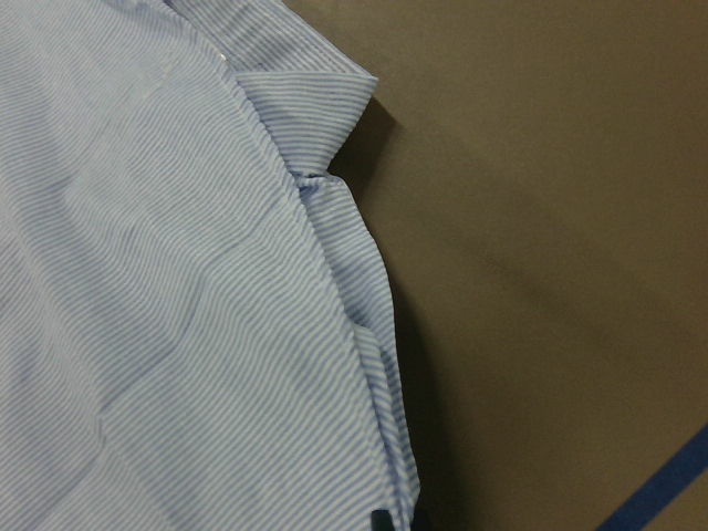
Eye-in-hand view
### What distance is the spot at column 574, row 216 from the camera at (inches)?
7.8

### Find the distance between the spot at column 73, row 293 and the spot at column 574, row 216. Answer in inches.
8.9

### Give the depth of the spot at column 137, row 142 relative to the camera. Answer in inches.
9.3

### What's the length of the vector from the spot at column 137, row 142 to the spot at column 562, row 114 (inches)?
7.4

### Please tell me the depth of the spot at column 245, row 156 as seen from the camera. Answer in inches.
8.5

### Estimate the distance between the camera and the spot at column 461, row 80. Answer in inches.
8.5

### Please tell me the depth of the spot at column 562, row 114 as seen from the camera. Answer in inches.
8.1

